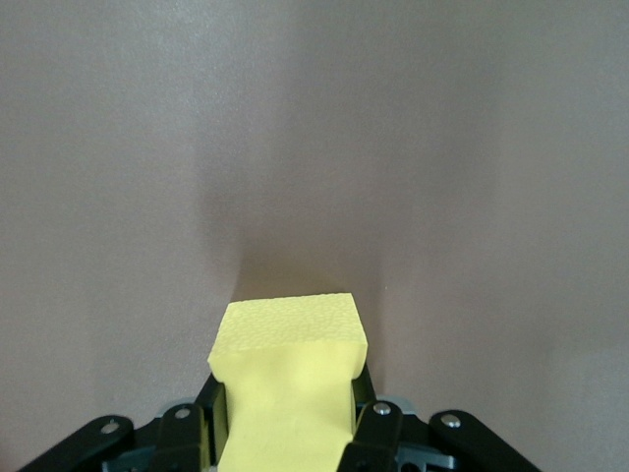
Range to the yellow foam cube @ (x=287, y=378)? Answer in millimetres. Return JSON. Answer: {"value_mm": 131}
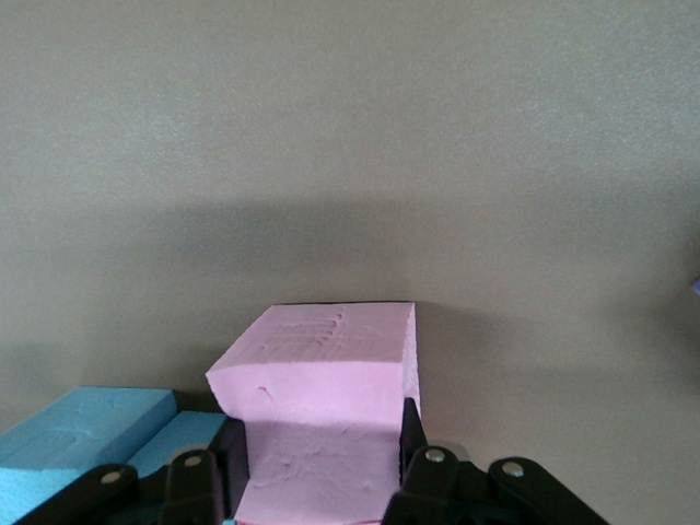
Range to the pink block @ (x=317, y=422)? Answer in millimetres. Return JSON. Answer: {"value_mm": 129}
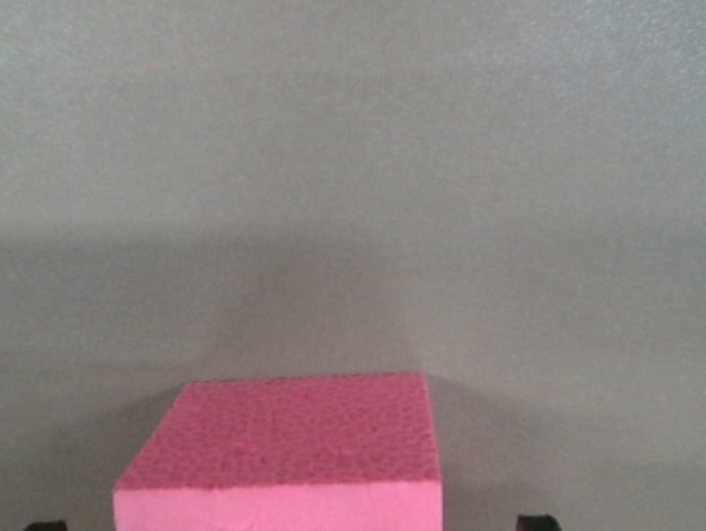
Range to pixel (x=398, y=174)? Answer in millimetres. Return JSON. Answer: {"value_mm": 180}
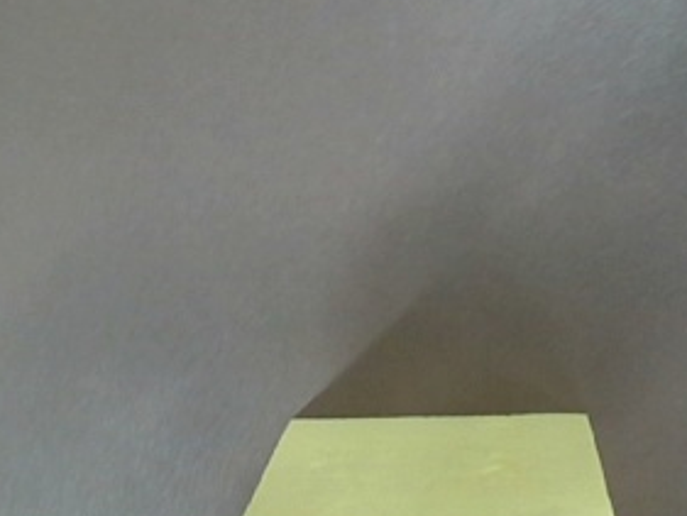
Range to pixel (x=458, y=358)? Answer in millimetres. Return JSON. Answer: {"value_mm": 191}
